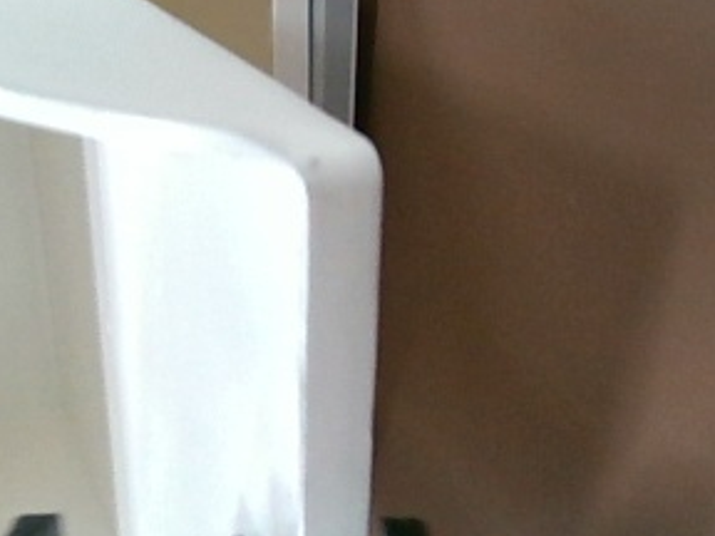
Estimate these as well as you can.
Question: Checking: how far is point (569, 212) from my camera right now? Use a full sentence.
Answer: From the viewpoint of this photo, point (569, 212) is 23.6 cm away.

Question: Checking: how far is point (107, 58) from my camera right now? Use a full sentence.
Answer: From the viewpoint of this photo, point (107, 58) is 17.2 cm away.

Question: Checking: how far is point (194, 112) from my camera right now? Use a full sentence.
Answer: From the viewpoint of this photo, point (194, 112) is 14.3 cm away.

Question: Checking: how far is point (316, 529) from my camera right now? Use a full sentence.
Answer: From the viewpoint of this photo, point (316, 529) is 16.6 cm away.

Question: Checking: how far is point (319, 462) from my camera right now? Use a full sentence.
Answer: From the viewpoint of this photo, point (319, 462) is 15.7 cm away.

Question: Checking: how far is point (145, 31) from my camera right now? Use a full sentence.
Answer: From the viewpoint of this photo, point (145, 31) is 19.4 cm away.

